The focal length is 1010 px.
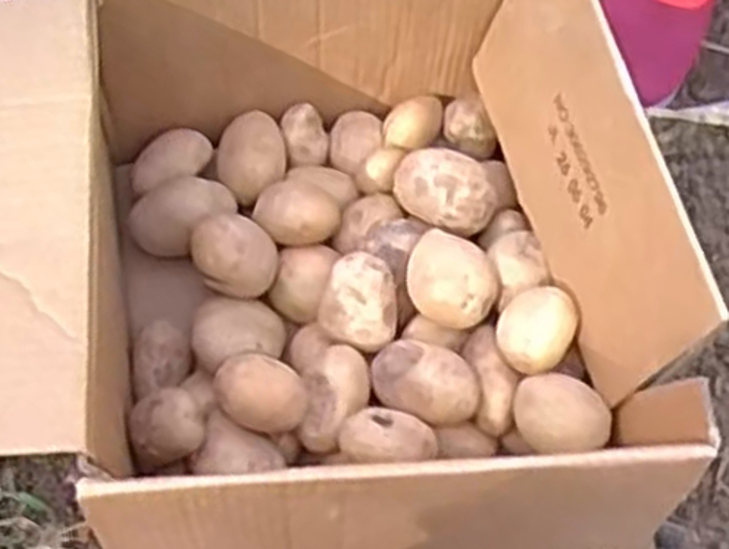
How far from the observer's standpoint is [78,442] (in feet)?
1.654

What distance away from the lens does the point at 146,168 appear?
2.557ft

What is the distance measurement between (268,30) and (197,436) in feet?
0.985

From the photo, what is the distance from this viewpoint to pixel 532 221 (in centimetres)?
73.1

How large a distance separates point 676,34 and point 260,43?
35.5cm

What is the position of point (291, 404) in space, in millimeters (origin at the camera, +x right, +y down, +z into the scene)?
(-47, 84, 656)

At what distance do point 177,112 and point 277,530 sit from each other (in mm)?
363

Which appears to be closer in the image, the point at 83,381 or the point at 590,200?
the point at 83,381

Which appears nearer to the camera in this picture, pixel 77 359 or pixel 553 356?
pixel 77 359

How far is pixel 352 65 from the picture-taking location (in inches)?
31.18

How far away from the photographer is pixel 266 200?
29.64 inches

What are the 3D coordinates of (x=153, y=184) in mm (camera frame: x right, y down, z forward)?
(-164, -70, 777)

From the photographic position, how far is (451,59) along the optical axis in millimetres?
808

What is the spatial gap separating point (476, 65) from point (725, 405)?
31.4 centimetres

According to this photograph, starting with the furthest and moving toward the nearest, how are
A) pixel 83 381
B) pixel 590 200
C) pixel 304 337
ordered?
pixel 304 337
pixel 590 200
pixel 83 381

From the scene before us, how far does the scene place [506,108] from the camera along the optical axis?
0.758 metres

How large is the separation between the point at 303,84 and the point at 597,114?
0.258 m

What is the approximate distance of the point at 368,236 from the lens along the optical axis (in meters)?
0.739

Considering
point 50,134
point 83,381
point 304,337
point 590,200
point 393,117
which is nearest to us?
point 83,381

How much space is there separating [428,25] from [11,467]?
454 mm

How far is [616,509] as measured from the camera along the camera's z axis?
0.575 m

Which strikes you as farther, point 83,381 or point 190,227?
point 190,227

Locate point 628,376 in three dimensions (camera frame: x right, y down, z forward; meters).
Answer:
(0.163, 0.063, 0.644)
